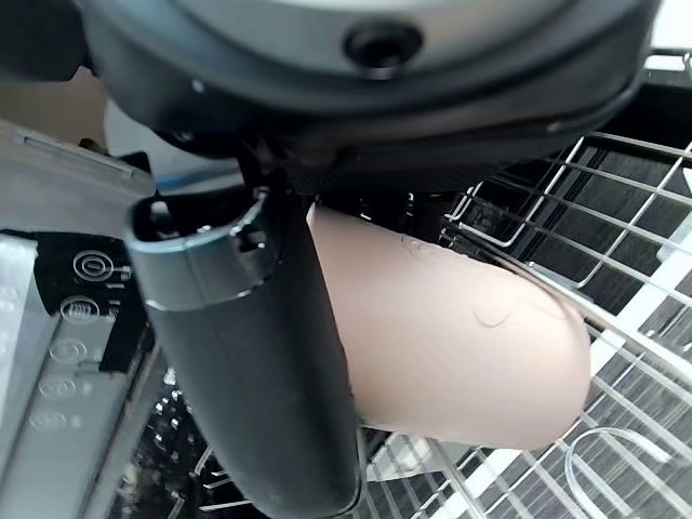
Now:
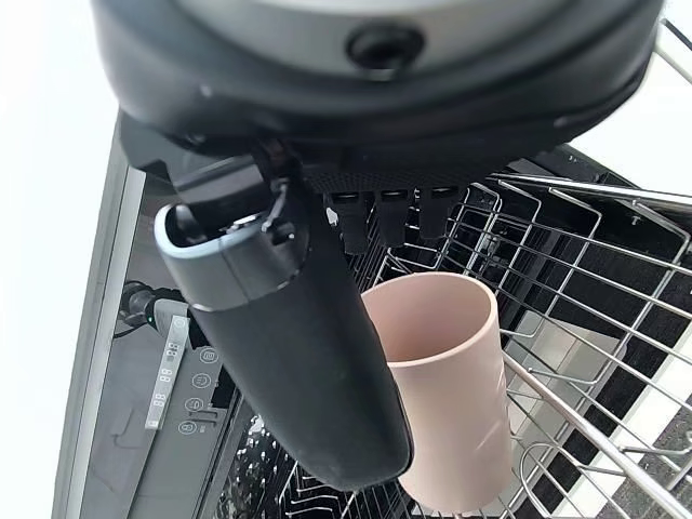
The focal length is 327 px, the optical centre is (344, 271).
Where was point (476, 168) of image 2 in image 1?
on the gripper
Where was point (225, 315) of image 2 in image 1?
on the gripper
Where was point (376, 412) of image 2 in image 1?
on the gripper
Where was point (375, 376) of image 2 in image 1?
on the gripper
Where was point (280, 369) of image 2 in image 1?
on the gripper
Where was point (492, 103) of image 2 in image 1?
on the gripper
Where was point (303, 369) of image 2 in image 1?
on the gripper
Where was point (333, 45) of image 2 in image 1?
on the gripper
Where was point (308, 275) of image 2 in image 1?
on the gripper
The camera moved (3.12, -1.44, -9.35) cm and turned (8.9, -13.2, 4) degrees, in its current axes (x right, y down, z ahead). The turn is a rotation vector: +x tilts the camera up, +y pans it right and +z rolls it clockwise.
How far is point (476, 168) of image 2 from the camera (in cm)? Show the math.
In image 1: it moves with the camera, so can't triangulate
Depth by eye ~ 6.4 cm
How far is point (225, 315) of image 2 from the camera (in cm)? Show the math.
In image 1: it moves with the camera, so can't triangulate
Depth by eye ~ 6.3 cm
